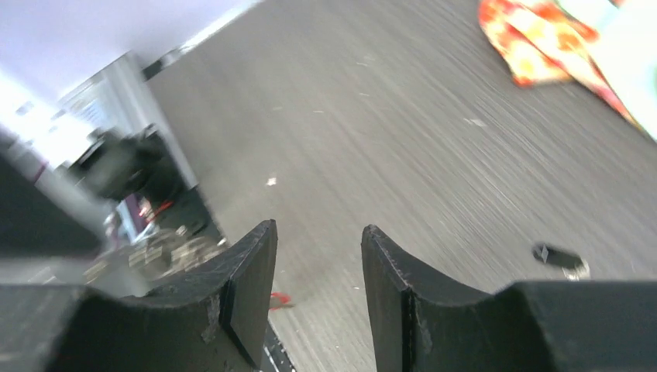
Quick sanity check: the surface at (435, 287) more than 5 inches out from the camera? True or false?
false
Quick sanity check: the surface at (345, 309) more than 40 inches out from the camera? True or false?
false
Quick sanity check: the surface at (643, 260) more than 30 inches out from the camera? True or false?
false
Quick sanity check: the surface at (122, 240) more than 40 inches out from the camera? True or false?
false
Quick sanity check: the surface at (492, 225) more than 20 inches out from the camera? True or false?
false
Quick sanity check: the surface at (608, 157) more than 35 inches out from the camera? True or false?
false
